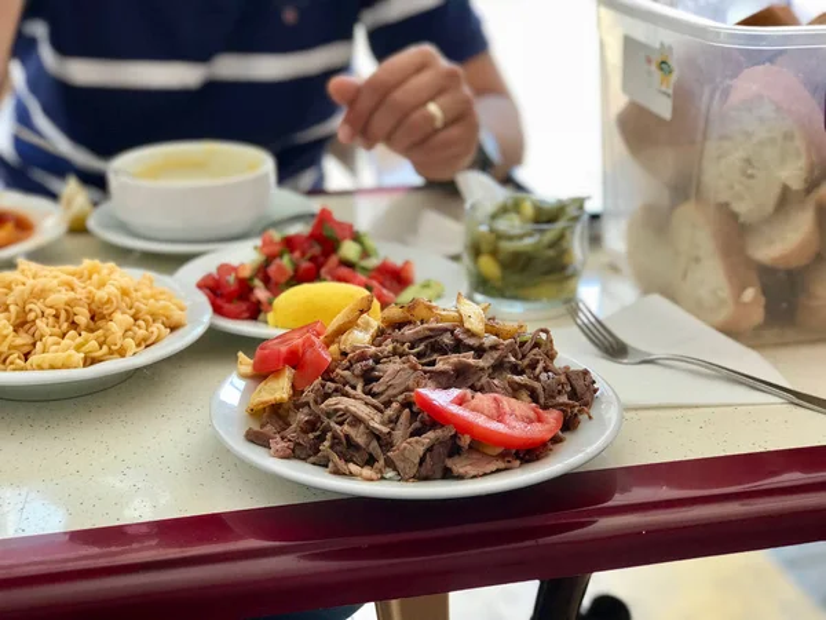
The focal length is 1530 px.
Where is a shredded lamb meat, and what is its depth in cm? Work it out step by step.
Pixel: (388, 411)
Edges: (245, 436), (587, 372)
Apparent span = √((587 − 245)² + (436 − 372)²) = 348 px
Actual span ≈ 17.9 cm
Distance from the camera = focal length × actual span / apparent span = 1530 × 17.9 / 348 = 78.7 cm
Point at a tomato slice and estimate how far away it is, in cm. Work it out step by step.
Pixel: (492, 418)
Edges: (416, 400), (558, 431)
Apparent span = √((558 − 416)² + (431 − 400)²) = 145 px
Actual span ≈ 7.2 cm
Distance from the camera = focal length × actual span / apparent span = 1530 × 7.2 / 145 = 76.0 cm
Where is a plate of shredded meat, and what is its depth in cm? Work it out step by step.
Pixel: (415, 405)
Edges: (214, 403), (621, 408)
Apparent span = √((621 − 214)² + (408 − 403)²) = 407 px
Actual span ≈ 21.0 cm
Distance from the camera = focal length × actual span / apparent span = 1530 × 21.0 / 407 = 78.9 cm
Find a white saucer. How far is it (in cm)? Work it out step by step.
Pixel: (186, 248)
Edges: (90, 232), (315, 210)
Apparent span = √((315 − 90)² + (232 − 210)²) = 226 px
Actual span ≈ 17.1 cm
Distance from the camera = focal length × actual span / apparent span = 1530 × 17.1 / 226 = 115.8 cm
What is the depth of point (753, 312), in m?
0.960
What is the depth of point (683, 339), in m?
0.954
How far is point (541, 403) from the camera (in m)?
0.796
